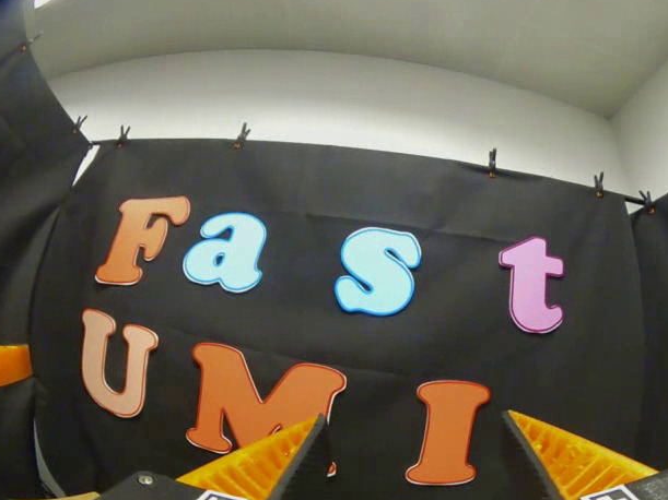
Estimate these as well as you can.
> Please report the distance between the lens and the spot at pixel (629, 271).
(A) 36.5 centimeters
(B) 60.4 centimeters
(B)
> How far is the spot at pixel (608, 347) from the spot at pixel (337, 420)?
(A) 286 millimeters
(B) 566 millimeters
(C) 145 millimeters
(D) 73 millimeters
(B)
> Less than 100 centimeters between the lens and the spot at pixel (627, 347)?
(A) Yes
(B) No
(A)
